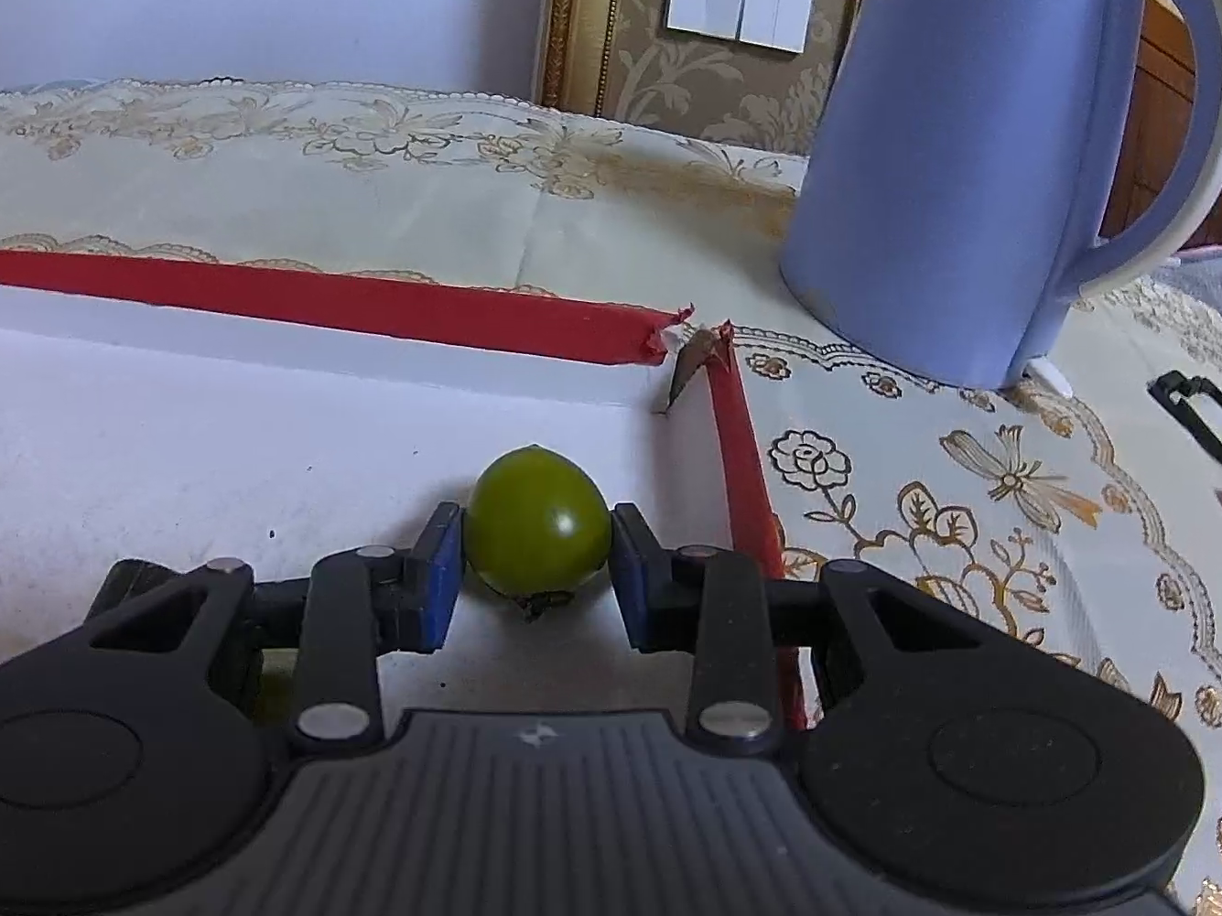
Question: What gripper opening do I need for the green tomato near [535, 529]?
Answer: 2.9 cm.

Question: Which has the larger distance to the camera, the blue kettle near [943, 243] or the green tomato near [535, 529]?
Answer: The blue kettle.

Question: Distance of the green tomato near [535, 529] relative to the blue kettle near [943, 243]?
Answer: 20.9 cm.

